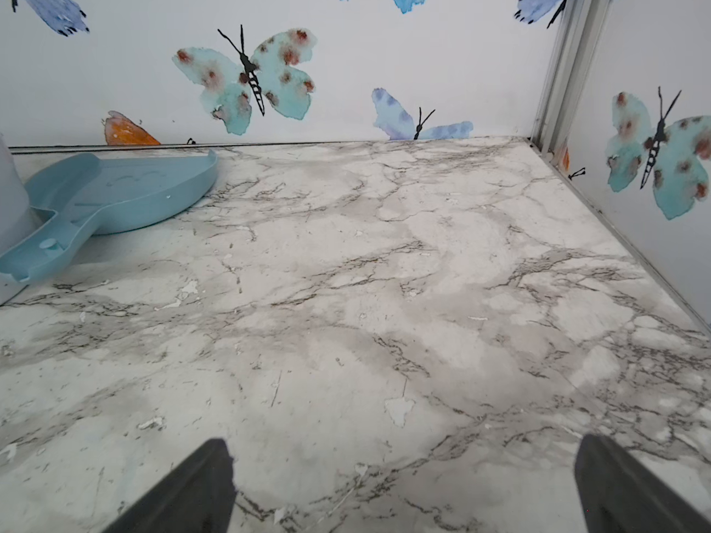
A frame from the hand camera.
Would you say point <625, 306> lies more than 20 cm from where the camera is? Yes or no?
yes
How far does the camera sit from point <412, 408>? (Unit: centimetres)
20.2 cm
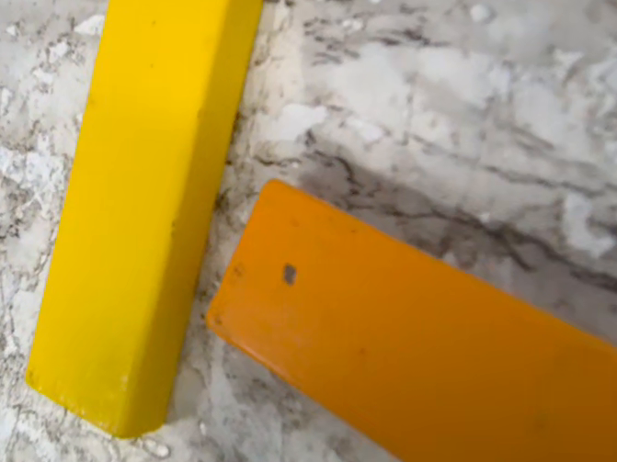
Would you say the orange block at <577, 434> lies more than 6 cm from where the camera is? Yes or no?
yes
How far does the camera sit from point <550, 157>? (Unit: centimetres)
11.2 cm
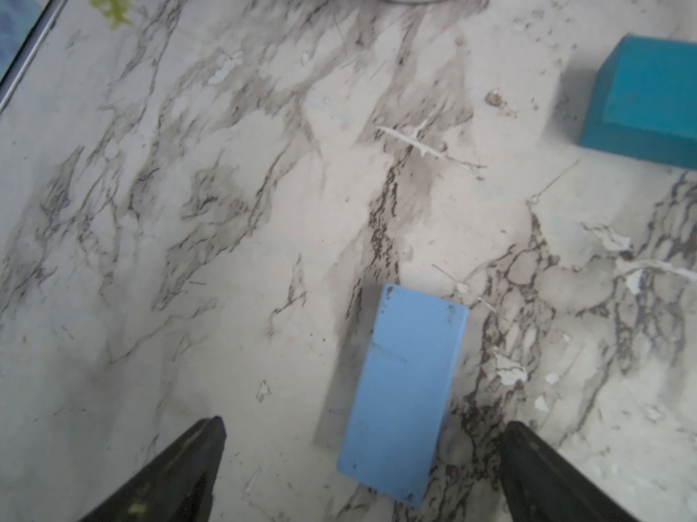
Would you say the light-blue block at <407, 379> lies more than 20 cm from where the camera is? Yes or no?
no
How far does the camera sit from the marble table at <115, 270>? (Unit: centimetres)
14.7 cm
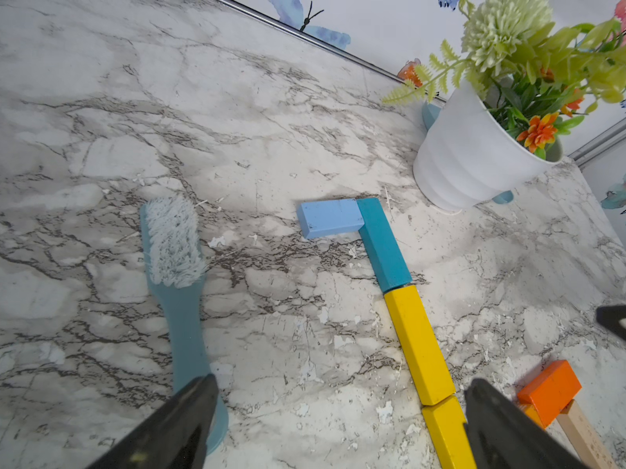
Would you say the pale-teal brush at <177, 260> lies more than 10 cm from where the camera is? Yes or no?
yes
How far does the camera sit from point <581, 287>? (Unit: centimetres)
36.3 cm
